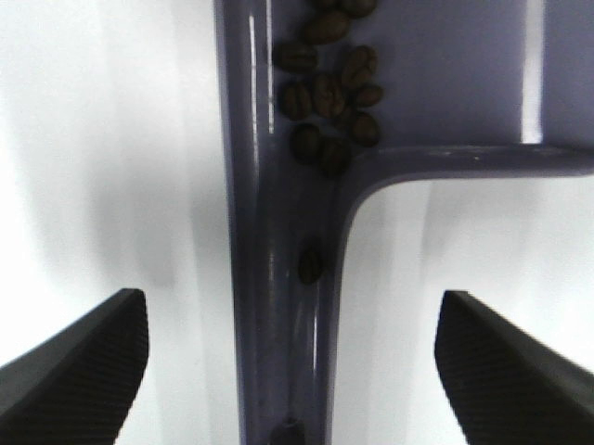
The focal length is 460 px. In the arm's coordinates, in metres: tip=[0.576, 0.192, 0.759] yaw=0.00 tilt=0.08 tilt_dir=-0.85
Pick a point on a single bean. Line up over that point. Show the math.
Single bean: pixel (311, 264)
Where the gripper would land: (285, 228)
Offset right in the picture: about 0.010 m
Offset up in the picture: about -0.014 m
Picture right, in the arm's axes = (cos(yaw), sin(yaw)) = (cos(0.00), sin(0.00)) = (1.000, 0.000)
Picture up, in the arm's axes = (-sin(yaw), cos(yaw)) = (0.000, 1.000)
Move = offset right * picture right + offset up * picture up = 0.010 * (1.000, 0.000) + (-0.014) * (0.000, 1.000) = (0.010, -0.014) m
Target = tip + move = (0.576, 0.192) + (0.010, -0.014) = (0.586, 0.178) m
Distance to move = sqrt(0.010^2 + (-0.014)^2) = 0.017 m
Lined up to begin with (within 0.02 m)? 0.017 < 0.02, so yes
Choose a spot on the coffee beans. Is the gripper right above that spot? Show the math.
Coffee beans: pixel (330, 88)
Where the gripper would land: (285, 228)
Offset right in the picture: about 0.014 m
Offset up in the picture: about 0.052 m
Picture right, in the arm's axes = (cos(yaw), sin(yaw)) = (cos(0.00), sin(0.00)) = (1.000, 0.000)
Picture up, in the arm's axes = (-sin(yaw), cos(yaw)) = (0.000, 1.000)
Move = offset right * picture right + offset up * picture up = 0.014 * (1.000, 0.000) + 0.052 * (0.000, 1.000) = (0.014, 0.052) m
Target = tip + move = (0.576, 0.192) + (0.014, 0.052) = (0.590, 0.244) m
Distance to move = sqrt(0.014^2 + 0.052^2) = 0.054 m
Lined up (within 0.02 m)? 0.054 >= 0.02, so no
